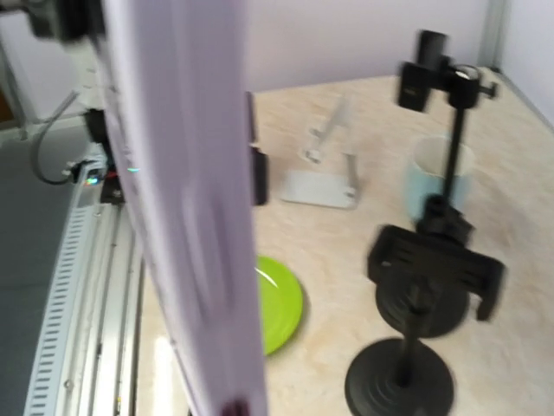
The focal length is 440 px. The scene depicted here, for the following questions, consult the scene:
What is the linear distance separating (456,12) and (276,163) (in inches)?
20.98

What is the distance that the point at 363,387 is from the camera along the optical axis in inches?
16.56

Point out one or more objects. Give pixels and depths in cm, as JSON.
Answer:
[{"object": "clamp stand", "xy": [433, 269], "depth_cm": 23.1}]

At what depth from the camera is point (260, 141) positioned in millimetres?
757

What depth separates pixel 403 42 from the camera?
2.903 ft

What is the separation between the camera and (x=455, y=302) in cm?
48.0

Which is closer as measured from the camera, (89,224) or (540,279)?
(540,279)

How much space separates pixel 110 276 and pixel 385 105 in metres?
0.57

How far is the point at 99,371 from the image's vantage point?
1.550 ft

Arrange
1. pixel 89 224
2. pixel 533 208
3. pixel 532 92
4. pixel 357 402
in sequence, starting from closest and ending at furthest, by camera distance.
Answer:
1. pixel 357 402
2. pixel 533 208
3. pixel 89 224
4. pixel 532 92

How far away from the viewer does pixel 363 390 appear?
1.374 ft

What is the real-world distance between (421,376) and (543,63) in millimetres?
670

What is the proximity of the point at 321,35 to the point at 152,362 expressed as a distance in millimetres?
684

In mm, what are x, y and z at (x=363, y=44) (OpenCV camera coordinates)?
(188, -340, 877)

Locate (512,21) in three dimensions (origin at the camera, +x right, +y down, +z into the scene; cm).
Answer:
(50.7, -39.6, 82.6)

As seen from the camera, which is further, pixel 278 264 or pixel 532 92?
pixel 532 92

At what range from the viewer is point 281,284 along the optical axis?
529 mm

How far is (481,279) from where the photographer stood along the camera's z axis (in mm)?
217
